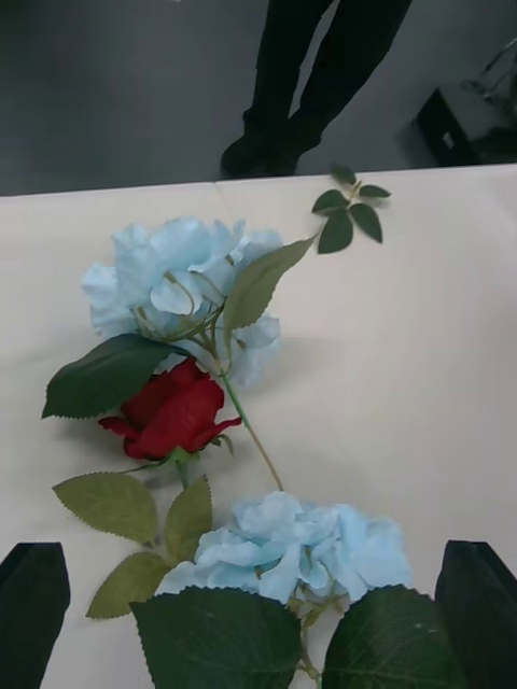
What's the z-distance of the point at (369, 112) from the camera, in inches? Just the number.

79.8

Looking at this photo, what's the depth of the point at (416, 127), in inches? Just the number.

83.1

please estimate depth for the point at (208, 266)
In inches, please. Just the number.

10.6

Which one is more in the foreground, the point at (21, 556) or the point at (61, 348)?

point at (21, 556)

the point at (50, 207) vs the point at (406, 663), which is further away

point at (50, 207)

